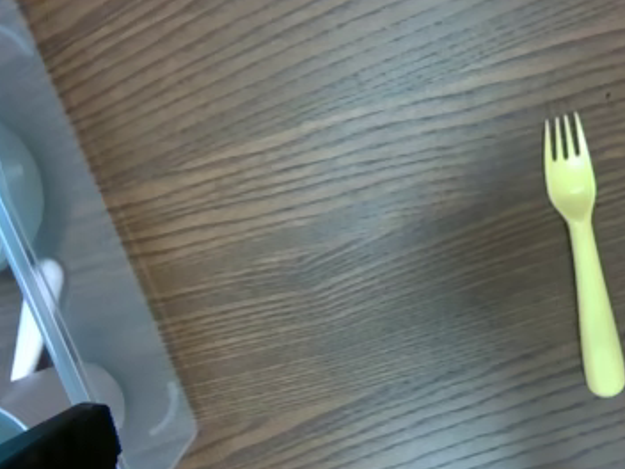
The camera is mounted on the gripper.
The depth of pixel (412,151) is 32 centimeters.
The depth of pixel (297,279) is 35 centimeters.
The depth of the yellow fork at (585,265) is 30 centimeters.
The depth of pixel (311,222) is 34 centimeters.
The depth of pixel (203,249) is 36 centimeters.
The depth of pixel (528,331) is 32 centimeters.
